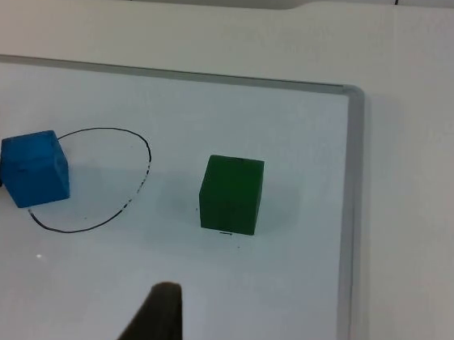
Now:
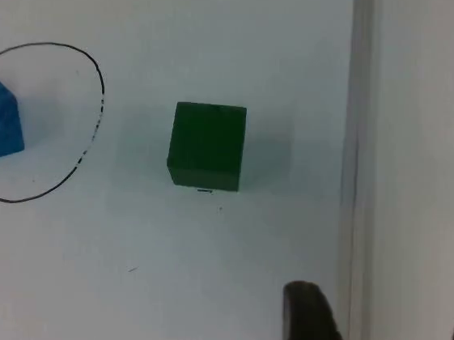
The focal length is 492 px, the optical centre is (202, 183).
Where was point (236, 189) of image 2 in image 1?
[253, 233]
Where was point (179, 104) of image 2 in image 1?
[211, 156]
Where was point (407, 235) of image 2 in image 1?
[398, 276]
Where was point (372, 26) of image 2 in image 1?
[362, 131]
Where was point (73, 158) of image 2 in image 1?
[119, 203]
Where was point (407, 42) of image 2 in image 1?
[390, 142]
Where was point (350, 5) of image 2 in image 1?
[345, 117]
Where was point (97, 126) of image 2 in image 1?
[142, 183]
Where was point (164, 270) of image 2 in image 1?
[187, 291]
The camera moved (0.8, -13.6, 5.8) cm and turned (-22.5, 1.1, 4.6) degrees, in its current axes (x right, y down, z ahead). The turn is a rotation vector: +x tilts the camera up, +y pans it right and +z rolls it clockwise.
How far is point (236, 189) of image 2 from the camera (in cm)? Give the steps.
Same point in image 1: (253, 233)
Lens distortion: small
Without the rotation = (253, 233) rotated by (22.5, -1.1, -4.6) degrees = (241, 32)
Parallax in y = 32 − 189 = -157 px
Pixels from centre = 32 − 183 = -151 px
Depth = (focal length × move down − pixels from centre × move ahead) ÷ parallax = (492 × (-13.6) − (-151) × 5.8) ÷ (-157) = (-6691.2 − (-875.8)) ÷ (-157) = -5815.4 ÷ (-157) = 37.0 cm
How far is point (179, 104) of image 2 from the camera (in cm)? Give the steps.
Same point in image 1: (211, 156)
Lens distortion: small
Without the rotation = (211, 156) rotated by (22.5, -1.1, -4.6) degrees = (191, -53)
Parallax in y = -53 − 104 = -157 px
Pixels from centre = -53 − 183 = -236 px
Depth = (focal length × move down − pixels from centre × move ahead) ÷ parallax = (492 × (-13.6) − (-236) × 5.8) ÷ (-157) = (-6691.2 − (-1368.8)) ÷ (-157) = -5322.4 ÷ (-157) = 33.9 cm
